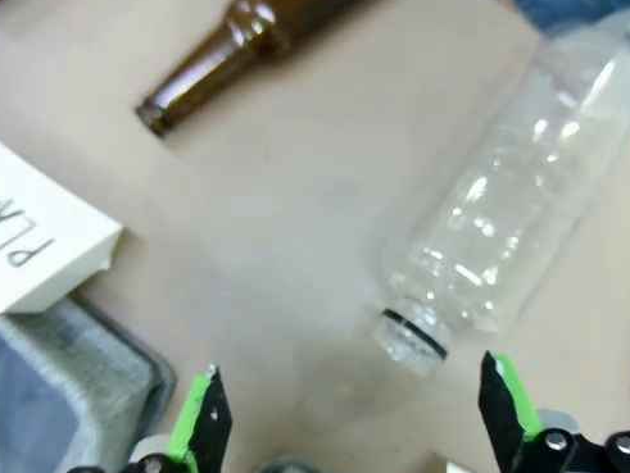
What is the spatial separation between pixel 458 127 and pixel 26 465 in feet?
1.189

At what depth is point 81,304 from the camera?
258 millimetres

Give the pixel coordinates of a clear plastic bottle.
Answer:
(501,245)

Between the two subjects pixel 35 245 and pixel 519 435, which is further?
pixel 35 245

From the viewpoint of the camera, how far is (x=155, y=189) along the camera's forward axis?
0.271m

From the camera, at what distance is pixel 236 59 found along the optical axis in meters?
0.246

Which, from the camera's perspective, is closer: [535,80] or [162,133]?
[162,133]

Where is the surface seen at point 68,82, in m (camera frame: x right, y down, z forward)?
(-0.168, -0.107, 0.276)

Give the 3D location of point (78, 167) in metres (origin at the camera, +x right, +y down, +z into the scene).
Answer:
(-0.150, -0.046, 0.269)

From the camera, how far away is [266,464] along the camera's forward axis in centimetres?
25.3

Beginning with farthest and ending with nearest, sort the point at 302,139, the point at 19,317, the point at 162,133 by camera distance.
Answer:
the point at 302,139 > the point at 162,133 > the point at 19,317

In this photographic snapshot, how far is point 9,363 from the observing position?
24.1 cm

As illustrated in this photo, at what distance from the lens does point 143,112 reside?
0.244 metres

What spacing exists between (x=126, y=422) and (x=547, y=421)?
18.3 centimetres

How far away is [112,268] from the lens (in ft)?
0.863

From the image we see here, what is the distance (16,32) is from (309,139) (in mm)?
245

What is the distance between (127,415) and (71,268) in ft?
0.250

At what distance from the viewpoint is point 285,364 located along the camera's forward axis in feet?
0.861
